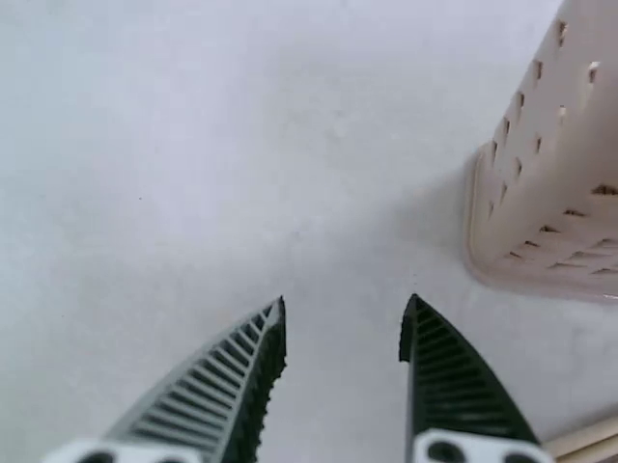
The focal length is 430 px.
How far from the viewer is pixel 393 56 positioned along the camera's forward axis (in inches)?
8.76

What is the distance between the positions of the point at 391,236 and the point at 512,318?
60mm

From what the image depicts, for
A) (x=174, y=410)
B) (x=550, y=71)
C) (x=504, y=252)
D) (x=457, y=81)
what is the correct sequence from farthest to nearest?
(x=457, y=81) > (x=504, y=252) > (x=550, y=71) > (x=174, y=410)

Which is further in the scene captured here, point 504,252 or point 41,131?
point 41,131

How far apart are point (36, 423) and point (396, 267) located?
17.7cm

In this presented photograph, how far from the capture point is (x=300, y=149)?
0.707 ft

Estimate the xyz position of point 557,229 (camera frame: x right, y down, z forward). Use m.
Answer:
(0.073, -0.001, 0.129)

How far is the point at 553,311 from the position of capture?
181mm

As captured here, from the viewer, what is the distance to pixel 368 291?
0.192 meters

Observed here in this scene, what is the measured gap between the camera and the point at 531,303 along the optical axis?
18.2 cm

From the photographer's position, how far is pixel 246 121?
8.82 inches

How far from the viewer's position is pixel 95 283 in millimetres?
212

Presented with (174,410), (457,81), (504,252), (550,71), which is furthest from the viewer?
(457,81)

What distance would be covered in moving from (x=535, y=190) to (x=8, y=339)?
235 mm

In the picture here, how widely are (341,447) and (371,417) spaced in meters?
0.017

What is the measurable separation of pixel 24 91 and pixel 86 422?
0.186m

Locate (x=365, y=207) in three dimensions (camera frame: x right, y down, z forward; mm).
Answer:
(26, -12, 203)

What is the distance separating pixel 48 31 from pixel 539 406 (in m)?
0.322

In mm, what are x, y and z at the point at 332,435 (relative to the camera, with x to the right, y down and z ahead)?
(9, 83, 178)

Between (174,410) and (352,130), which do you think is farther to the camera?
(352,130)

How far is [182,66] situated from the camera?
0.785 ft

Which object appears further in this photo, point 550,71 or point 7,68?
point 7,68

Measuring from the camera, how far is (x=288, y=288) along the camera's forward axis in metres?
0.197
